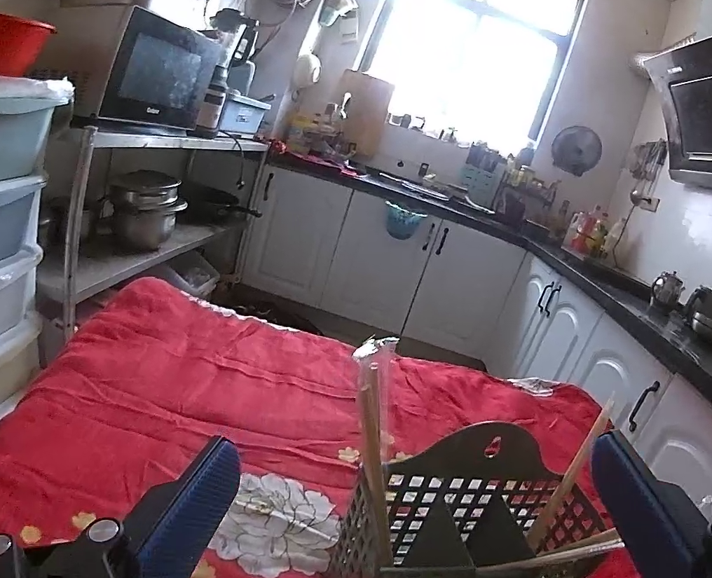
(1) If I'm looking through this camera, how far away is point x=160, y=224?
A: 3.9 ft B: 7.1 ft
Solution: A: 3.9 ft
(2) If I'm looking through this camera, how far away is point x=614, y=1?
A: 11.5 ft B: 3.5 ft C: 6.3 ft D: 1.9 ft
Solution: C: 6.3 ft
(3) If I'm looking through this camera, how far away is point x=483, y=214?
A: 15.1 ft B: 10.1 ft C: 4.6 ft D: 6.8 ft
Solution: D: 6.8 ft
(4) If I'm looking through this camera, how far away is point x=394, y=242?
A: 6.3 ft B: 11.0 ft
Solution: A: 6.3 ft
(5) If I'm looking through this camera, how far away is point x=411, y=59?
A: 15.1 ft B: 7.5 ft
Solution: B: 7.5 ft
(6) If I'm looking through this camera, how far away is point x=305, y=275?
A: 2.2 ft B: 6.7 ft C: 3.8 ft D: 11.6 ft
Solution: B: 6.7 ft
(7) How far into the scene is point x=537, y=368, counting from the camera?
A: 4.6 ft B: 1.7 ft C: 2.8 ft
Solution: A: 4.6 ft
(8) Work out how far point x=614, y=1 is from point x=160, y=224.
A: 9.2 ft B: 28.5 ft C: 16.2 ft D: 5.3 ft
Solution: A: 9.2 ft
